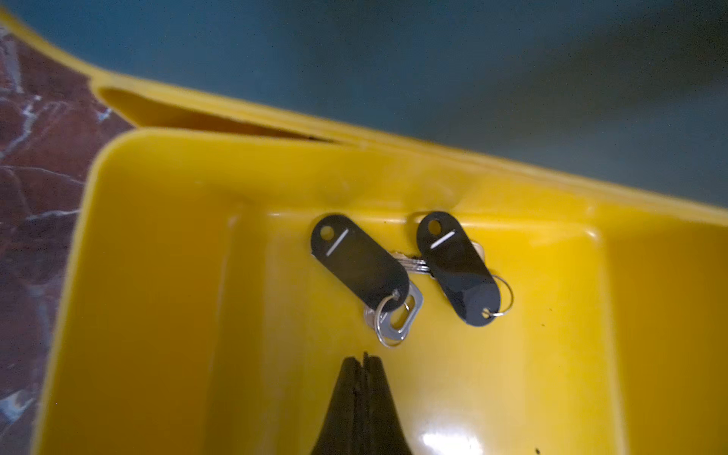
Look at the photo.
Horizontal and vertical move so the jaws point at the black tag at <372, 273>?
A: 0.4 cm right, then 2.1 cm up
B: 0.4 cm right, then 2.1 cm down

A: 0.4 cm right, then 2.1 cm up

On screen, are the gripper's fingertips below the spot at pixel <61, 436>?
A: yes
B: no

B: no

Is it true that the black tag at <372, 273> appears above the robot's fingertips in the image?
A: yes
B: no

A: yes

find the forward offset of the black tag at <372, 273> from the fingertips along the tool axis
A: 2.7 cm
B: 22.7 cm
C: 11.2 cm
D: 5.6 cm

A: 2.7 cm

